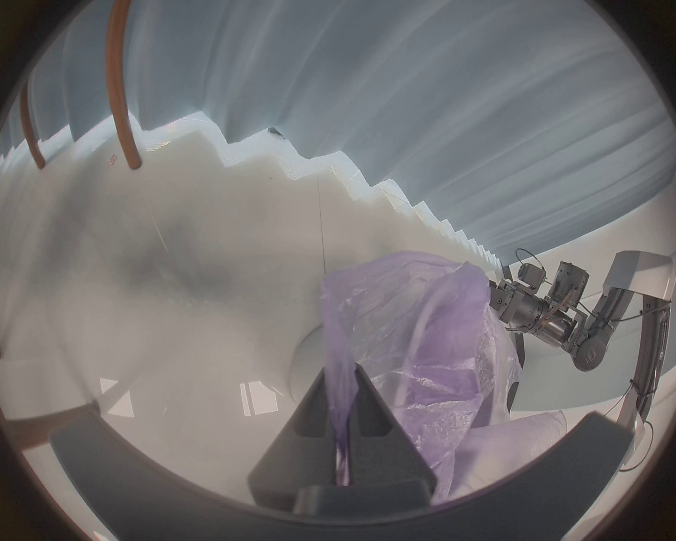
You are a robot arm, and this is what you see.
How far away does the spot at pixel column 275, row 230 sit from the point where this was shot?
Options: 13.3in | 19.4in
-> 13.3in
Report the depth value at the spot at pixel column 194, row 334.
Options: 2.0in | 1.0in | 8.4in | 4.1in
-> 8.4in
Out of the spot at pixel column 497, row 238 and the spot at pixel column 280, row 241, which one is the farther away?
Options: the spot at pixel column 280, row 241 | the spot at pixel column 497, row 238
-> the spot at pixel column 497, row 238
